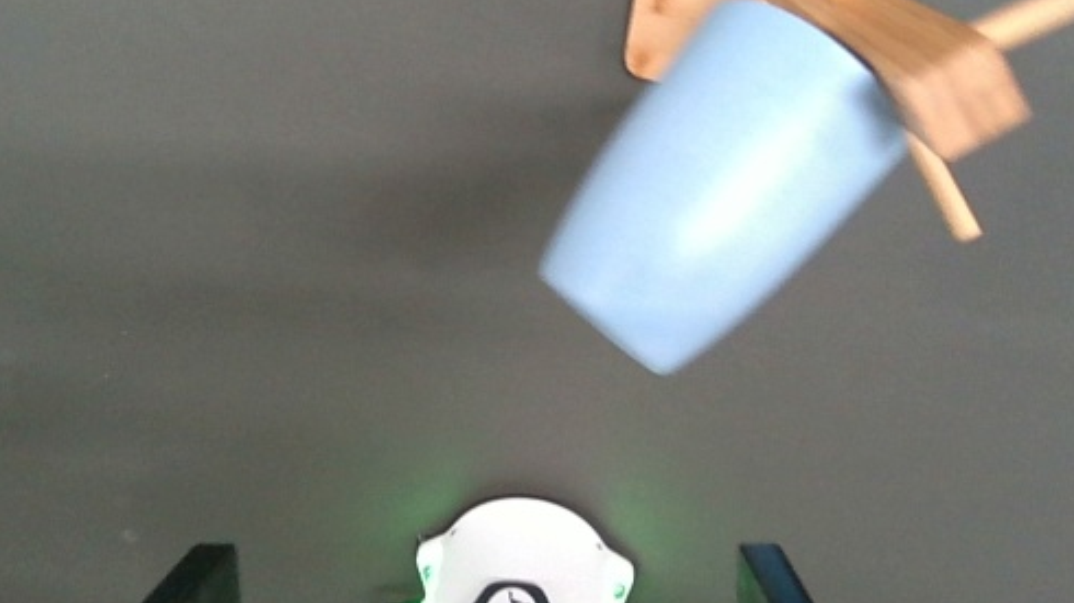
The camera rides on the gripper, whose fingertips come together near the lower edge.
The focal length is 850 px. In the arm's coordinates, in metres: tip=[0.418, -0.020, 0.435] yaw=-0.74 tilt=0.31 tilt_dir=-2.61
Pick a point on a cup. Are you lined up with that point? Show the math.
Cup: pixel (728, 187)
Going straight down, the gripper lands at: (563, 100)
Error right in the image: about 0.061 m
Error up in the image: about 0.045 m (measured in the arm's xy plane; from this camera angle, the point appears below the landing spot)
Image right, in the arm's axes = (cos(yaw), sin(yaw)) = (cos(-0.74), sin(-0.74)) = (0.738, -0.674)
Image up, in the arm's axes = (-sin(yaw), cos(yaw)) = (0.674, 0.738)
Move = error right * image right + error up * image up = 0.061 * (0.738, -0.674) + 0.045 * (0.674, 0.738) = (0.075, -0.008) m
New position = tip + move = (0.418, -0.020) + (0.075, -0.008) = (0.493, -0.028) m
Distance to move = sqrt(0.075^2 + (-0.008)^2) = 0.075 m
Lined up (within 0.02 m)? 0.075 >= 0.02, so no
